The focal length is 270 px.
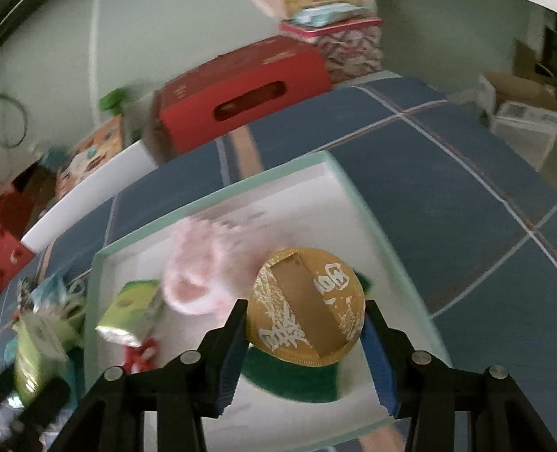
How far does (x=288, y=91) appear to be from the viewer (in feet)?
1.567

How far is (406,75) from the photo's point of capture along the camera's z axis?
792 mm

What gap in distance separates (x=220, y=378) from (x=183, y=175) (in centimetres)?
33.6

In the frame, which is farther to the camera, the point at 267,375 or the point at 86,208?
the point at 86,208

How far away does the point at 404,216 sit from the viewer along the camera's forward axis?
216mm

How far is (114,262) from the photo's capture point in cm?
28.5

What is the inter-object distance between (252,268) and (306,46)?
19.68 inches

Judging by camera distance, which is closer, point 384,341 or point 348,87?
point 384,341

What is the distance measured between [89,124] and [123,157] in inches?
14.32

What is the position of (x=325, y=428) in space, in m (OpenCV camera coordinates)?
(0.029, 0.136, 0.142)

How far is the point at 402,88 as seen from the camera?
1.130ft

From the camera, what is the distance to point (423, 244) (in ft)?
0.644

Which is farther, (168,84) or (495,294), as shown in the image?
(168,84)

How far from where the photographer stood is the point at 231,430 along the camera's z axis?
0.156 meters

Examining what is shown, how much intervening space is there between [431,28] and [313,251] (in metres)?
1.042

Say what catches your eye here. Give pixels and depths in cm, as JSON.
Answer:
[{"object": "green sponge", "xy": [289, 378], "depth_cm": 14.5}, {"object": "small green packet", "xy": [131, 312], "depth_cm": 19.8}, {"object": "round golden pouch", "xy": [304, 305], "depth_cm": 10.4}]

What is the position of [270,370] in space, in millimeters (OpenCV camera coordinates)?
(-7, 89, 151)

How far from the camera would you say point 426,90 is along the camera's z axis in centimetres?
33.0
